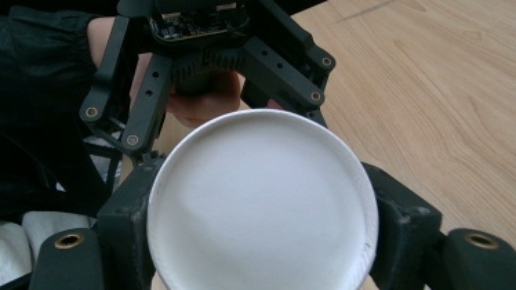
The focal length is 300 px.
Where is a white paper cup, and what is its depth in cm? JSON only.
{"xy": [264, 217], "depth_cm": 7.8}
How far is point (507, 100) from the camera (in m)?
0.24
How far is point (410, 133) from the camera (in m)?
0.25
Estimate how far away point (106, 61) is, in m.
0.14
